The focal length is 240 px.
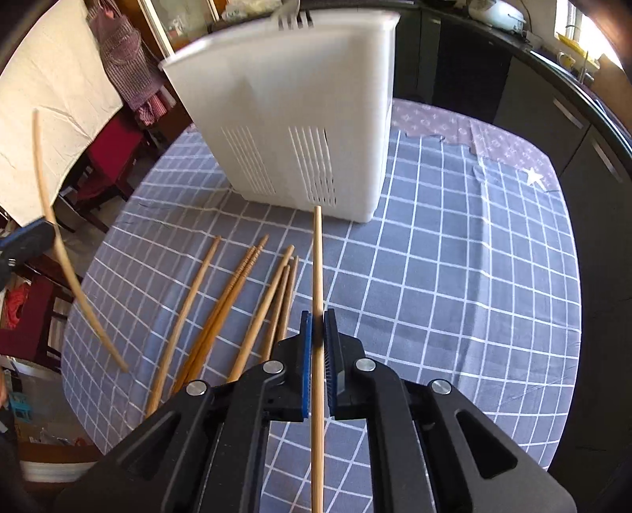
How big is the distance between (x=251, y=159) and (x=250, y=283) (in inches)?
3.74

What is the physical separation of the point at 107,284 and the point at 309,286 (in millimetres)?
251

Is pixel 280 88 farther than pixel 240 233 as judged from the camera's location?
No

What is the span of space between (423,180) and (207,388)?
0.231 m

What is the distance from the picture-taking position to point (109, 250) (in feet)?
0.784

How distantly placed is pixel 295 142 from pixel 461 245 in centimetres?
15.1

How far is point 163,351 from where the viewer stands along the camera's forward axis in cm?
17.0

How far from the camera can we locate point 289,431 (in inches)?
5.29

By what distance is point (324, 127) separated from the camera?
11.6 centimetres

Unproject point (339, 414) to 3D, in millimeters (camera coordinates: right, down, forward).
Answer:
(7, 49, 64)

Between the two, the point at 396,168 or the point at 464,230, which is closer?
the point at 464,230

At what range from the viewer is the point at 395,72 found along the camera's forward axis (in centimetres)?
125.6

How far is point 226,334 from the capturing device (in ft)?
0.564

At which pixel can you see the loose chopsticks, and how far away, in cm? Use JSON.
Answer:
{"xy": [231, 284], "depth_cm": 18.8}

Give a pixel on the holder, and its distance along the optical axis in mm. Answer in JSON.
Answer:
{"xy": [300, 118], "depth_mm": 115}

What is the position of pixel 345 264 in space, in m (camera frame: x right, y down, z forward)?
(0.022, 0.006, 0.184)

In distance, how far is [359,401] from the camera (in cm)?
6.5

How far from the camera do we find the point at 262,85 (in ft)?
0.325
